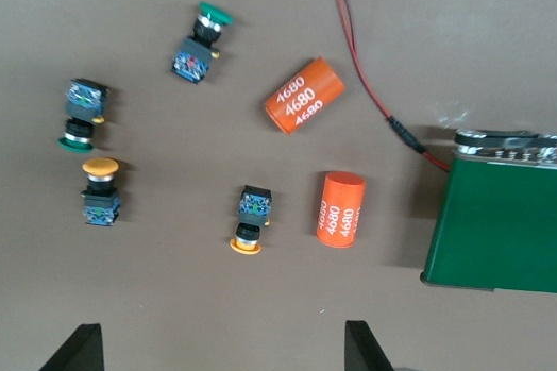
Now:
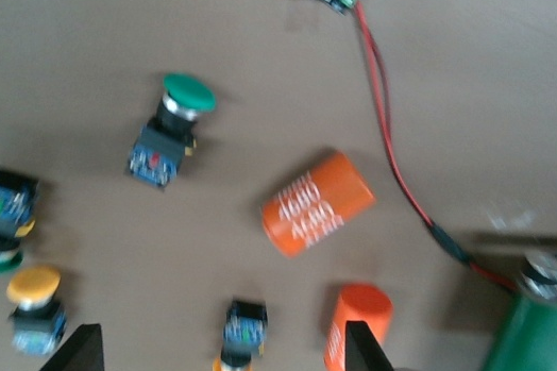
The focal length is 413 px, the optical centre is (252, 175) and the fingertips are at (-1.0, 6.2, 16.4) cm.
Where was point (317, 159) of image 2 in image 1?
[304, 65]
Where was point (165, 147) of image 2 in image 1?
[198, 51]
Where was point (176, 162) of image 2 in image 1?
[206, 63]
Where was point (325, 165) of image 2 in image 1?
[309, 65]
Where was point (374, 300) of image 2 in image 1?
[353, 178]
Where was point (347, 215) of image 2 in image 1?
[324, 99]
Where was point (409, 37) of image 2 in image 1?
out of view
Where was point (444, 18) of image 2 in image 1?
out of view
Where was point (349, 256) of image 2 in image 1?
[332, 148]
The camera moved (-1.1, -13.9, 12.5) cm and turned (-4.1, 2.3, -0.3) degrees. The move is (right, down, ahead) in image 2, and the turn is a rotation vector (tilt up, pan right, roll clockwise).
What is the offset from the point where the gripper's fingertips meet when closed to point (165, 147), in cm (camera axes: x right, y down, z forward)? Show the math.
Match in image 1: (198, 51)
Lens distortion: small
Corrected for the turn = (198, 51) rotated by (4.1, -2.3, 0.3) degrees = (180, 17)
Parallax in y = 17 - 147 = -130 px
Pixels from centre = 17 - 175 = -158 px
Depth = (focal length * move down - pixels from centre * move ahead) / parallax = (413 * (-13.9) - (-158) * 12.5) / (-130) = (-5740.7 - (-1975)) / (-130) = -3765.7 / (-130) = 29.0 cm
Right of the camera = (x - centre x) * depth / focal length = (165 - 252) * 29.0 / 413 = -6.1 cm
Down from the camera = (y - centre y) * depth / focal length = (147 - 175) * 29.0 / 413 = -2.0 cm
Offset = (right, down, depth) - fingertips = (-6.1, -2.0, 29.0) - (-1.0, 6.2, 16.4) = (-5.1, -8.2, 12.6) cm
Between the fingers? no
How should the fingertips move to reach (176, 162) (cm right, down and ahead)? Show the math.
Match in image 1: (206, 63)
Lens distortion: small
Corrected for the turn = (206, 63) rotated by (4.1, -2.3, 0.3) degrees = (189, 30)
Parallax in y = 30 - 162 = -132 px
Pixels from centre = 30 - 175 = -145 px
Depth = (focal length * move down - pixels from centre * move ahead) / parallax = (413 * (-13.9) - (-145) * 12.5) / (-132) = (-5740.7 - (-1812.5)) / (-132) = -3928.2 / (-132) = 29.8 cm
Right of the camera = (x - centre x) * depth / focal length = (176 - 252) * 29.8 / 413 = -5.5 cm
Down from the camera = (y - centre y) * depth / focal length = (162 - 175) * 29.8 / 413 = -0.9 cm
Offset = (right, down, depth) - fingertips = (-5.5, -0.9, 29.8) - (-1.0, 6.2, 16.4) = (-4.5, -7.1, 13.4) cm
Between the fingers? no
